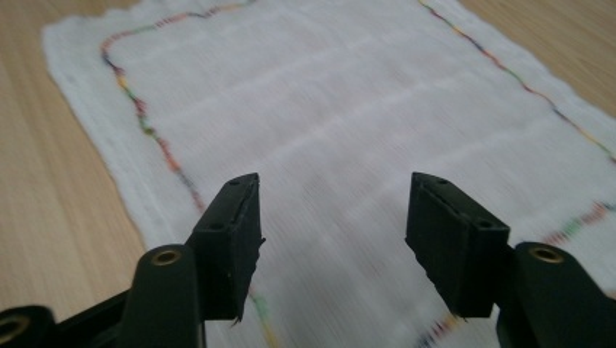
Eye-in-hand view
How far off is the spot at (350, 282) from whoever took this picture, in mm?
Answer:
Depth: 135 millimeters.
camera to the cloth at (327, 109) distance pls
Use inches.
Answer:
That's 7.1 inches.
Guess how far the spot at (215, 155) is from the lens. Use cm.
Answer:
15.8 centimeters, roughly.
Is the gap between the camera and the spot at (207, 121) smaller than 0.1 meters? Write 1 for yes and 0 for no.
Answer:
0
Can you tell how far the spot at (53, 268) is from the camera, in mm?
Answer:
The spot at (53, 268) sits about 125 millimeters away.
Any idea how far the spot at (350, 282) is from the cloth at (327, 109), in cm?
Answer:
They're about 9.6 centimeters apart.
